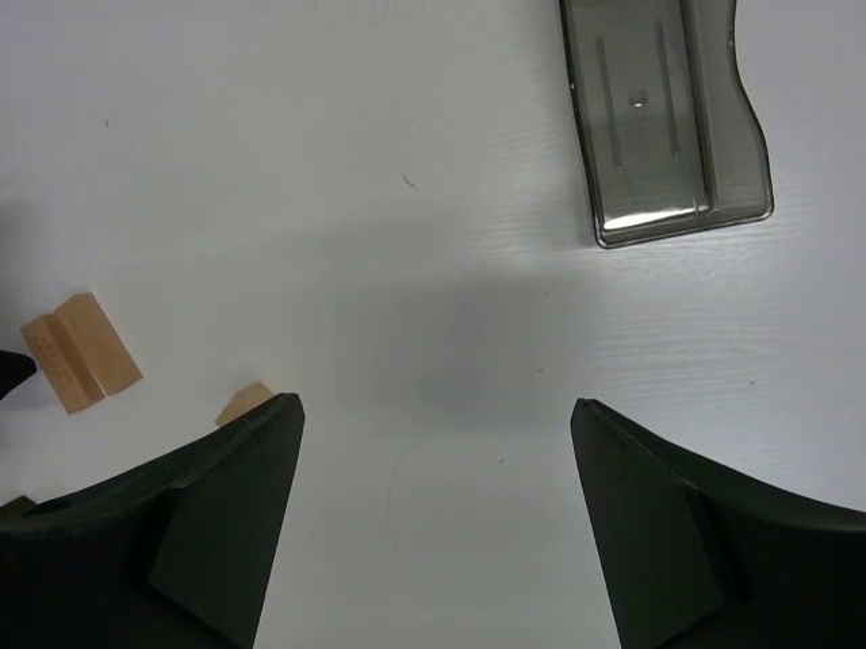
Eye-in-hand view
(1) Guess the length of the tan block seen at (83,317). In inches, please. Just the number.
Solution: 3.0
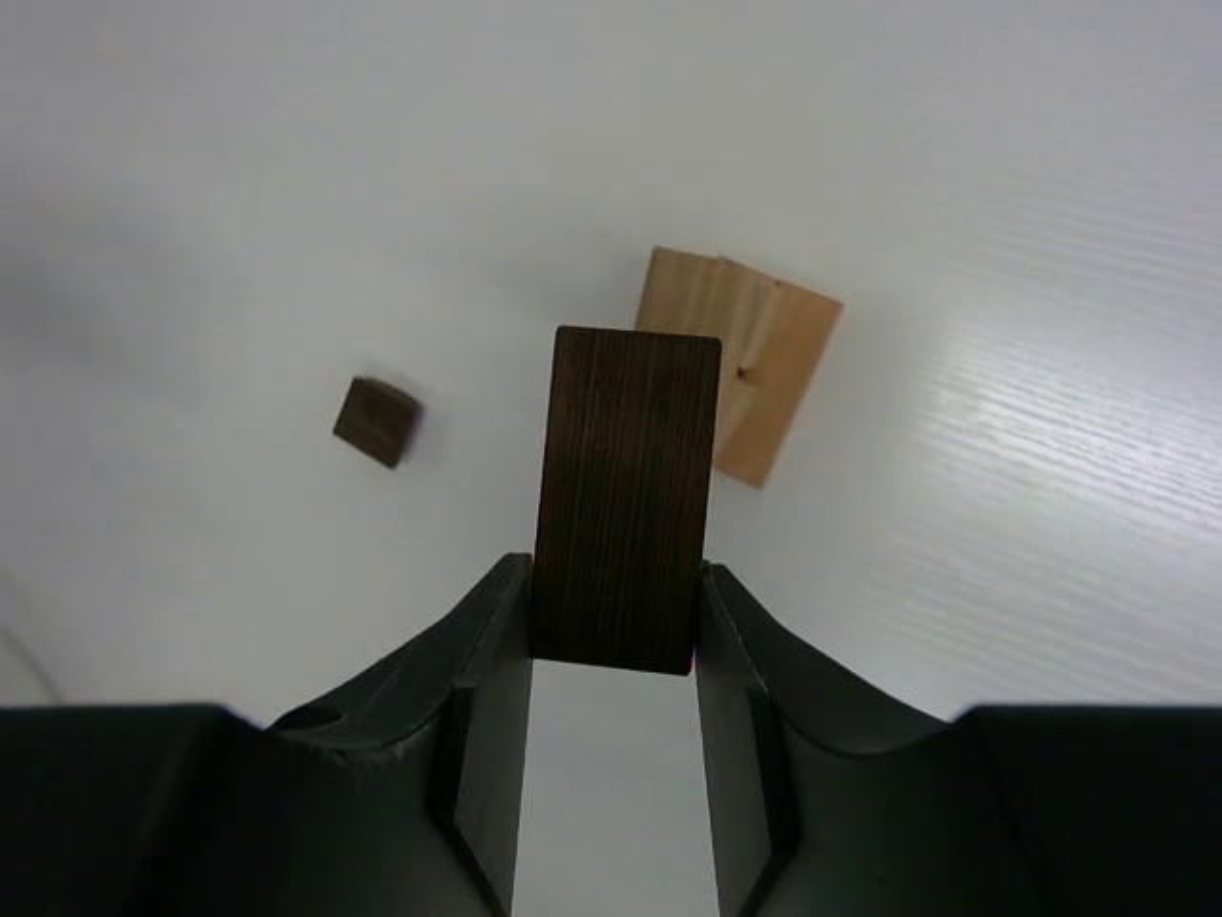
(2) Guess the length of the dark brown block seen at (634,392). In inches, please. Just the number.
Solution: 2.3
